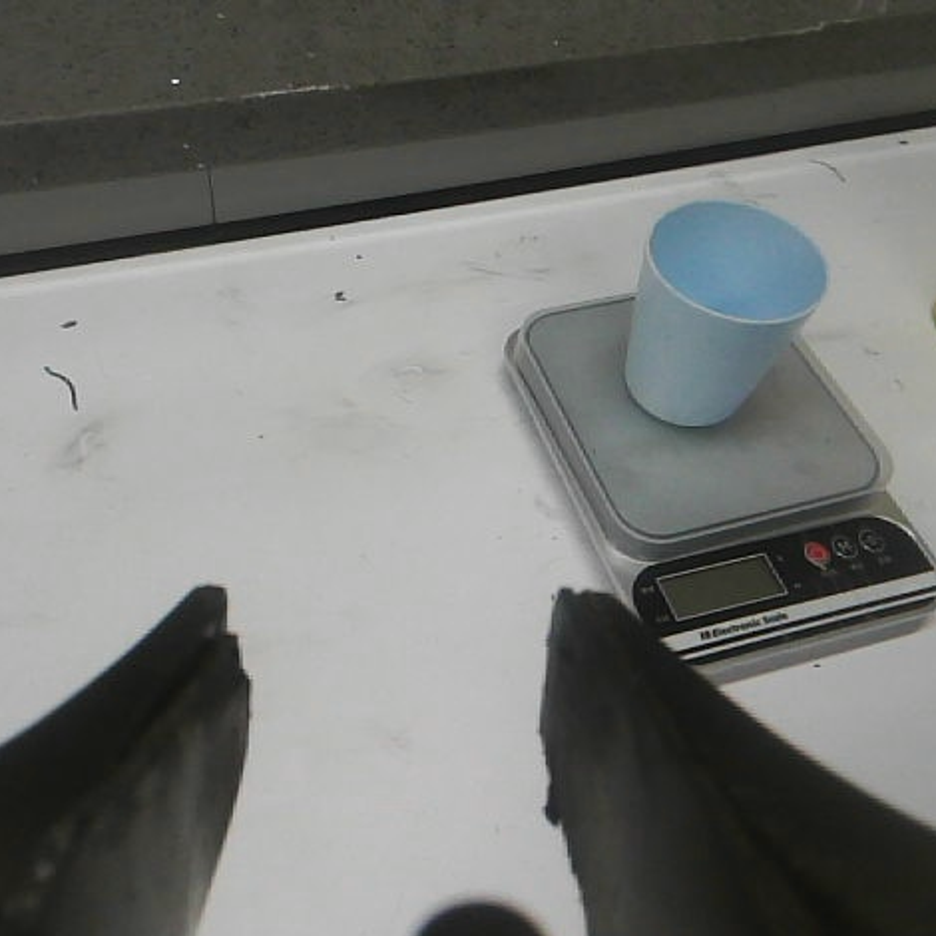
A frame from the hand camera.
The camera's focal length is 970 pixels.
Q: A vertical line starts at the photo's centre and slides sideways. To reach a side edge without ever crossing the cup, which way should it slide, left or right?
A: left
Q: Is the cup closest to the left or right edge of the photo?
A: right
